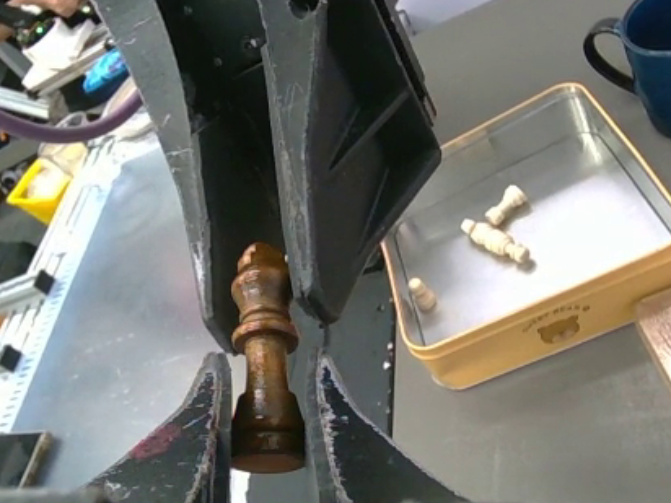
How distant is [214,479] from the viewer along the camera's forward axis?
78 mm

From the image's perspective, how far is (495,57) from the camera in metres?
0.659

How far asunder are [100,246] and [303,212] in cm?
76.5

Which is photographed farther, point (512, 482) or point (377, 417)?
point (377, 417)

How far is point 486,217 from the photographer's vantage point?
516mm

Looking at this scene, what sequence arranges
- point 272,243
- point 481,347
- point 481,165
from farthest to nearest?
point 481,165 > point 481,347 > point 272,243

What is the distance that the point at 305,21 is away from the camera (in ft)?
0.528

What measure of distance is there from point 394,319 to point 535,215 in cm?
13.5

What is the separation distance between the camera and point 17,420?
27.33 inches

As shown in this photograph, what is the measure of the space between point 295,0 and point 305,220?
5.8 cm

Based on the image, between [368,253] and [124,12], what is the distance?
99 millimetres

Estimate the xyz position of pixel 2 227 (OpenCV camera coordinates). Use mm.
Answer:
(-1712, -127, 3177)

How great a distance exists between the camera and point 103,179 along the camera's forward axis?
974 mm

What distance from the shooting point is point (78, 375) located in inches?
27.03

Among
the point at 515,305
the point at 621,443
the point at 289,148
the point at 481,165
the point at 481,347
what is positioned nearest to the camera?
the point at 289,148

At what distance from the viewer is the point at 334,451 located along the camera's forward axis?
0.290 feet

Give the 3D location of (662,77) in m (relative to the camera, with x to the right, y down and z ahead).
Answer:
(0.216, -0.115, 0.441)

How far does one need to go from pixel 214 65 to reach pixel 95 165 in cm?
90.5

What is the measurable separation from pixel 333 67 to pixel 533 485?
11.81 inches

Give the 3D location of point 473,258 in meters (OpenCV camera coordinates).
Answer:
(0.107, 0.006, 0.508)

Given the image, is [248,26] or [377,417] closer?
[248,26]

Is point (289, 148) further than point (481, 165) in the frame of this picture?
No

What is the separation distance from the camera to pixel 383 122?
0.191m
